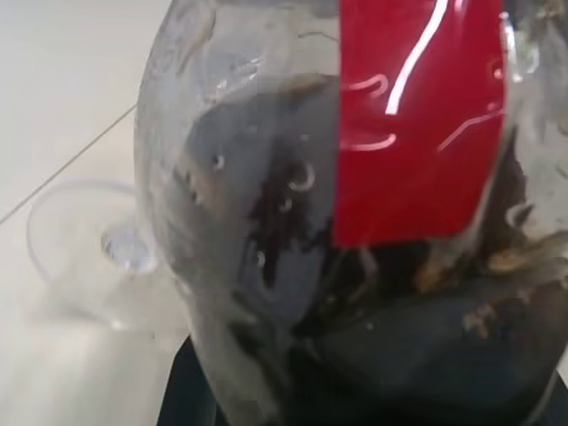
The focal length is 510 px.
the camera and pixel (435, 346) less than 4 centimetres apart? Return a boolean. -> false
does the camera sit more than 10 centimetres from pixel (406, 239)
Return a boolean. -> false
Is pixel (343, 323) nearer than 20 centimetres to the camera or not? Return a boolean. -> true
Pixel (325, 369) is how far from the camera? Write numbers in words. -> six centimetres
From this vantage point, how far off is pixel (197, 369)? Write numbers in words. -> seven centimetres
